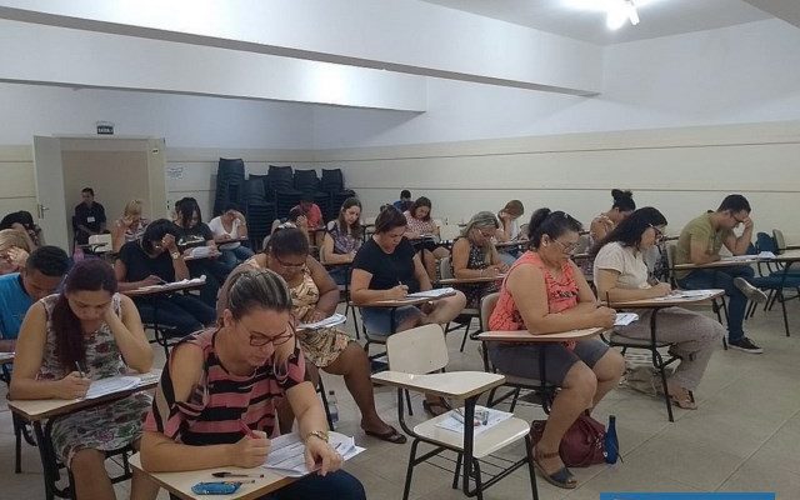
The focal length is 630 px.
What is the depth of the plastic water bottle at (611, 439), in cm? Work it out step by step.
Edge pixels: (609, 415), (613, 464)
True size ~ 23.5 cm
Size in pixels = sqrt((613 - 609)**2 + (464 - 415)**2) = 49 px
Depth = focal length * true size / size in pixels = 630 * 23.5 / 49 = 302.1 cm
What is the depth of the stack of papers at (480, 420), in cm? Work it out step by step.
Edge pixels: (446, 413), (512, 417)
True size ~ 27.5 cm
Size in pixels = sqrt((512 - 446)**2 + (417 - 413)**2) = 66 px
Depth = focal length * true size / size in pixels = 630 * 27.5 / 66 = 262.5 cm
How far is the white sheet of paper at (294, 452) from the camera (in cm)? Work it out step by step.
Edge pixels: (269, 452), (364, 451)
True size ~ 25.2 cm
Size in pixels = sqrt((364 - 269)**2 + (452 - 451)**2) = 95 px
Depth = focal length * true size / size in pixels = 630 * 25.2 / 95 = 167.1 cm
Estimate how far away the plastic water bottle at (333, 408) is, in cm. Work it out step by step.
Edge pixels: (330, 390), (335, 423)
True size ~ 19.4 cm
Size in pixels = sqrt((335 - 330)**2 + (423 - 390)**2) = 33 px
Depth = focal length * true size / size in pixels = 630 * 19.4 / 33 = 370.4 cm
